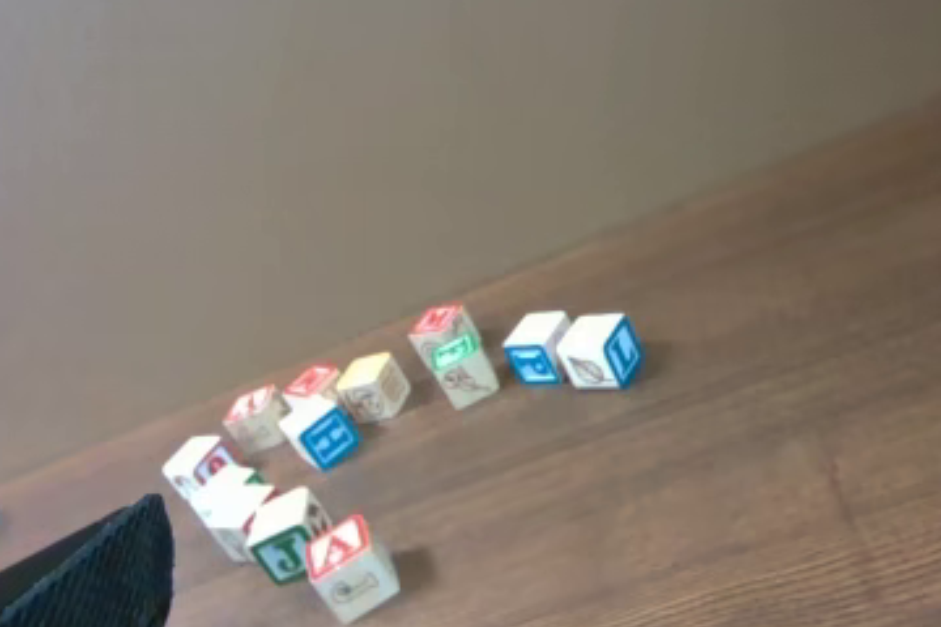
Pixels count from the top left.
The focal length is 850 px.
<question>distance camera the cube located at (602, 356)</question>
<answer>The cube located at (602, 356) sits 17.4 in from the camera.</answer>
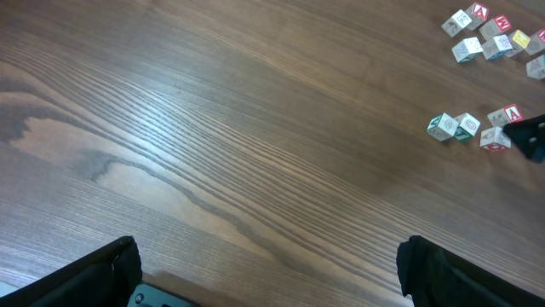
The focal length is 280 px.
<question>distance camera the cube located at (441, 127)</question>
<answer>The cube located at (441, 127) sits 17.2 in from the camera.</answer>
